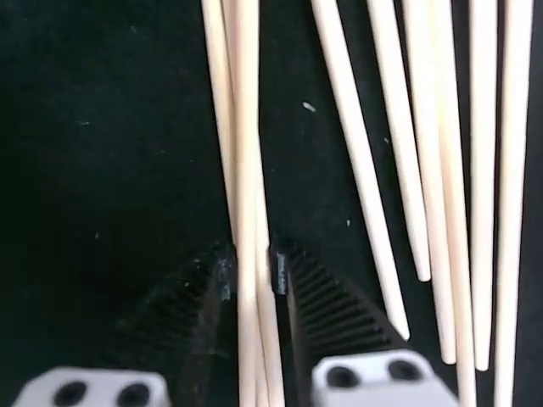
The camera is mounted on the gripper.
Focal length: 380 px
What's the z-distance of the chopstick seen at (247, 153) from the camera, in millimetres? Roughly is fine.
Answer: ~107 millimeters
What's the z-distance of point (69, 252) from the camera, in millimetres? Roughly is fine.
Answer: ~118 millimeters
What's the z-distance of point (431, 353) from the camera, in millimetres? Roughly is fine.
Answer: ~136 millimeters
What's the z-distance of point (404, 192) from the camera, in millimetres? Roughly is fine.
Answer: ~114 millimeters
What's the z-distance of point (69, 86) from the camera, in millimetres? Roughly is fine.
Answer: ~101 millimeters
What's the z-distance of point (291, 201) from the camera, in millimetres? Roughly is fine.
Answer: ~114 millimeters
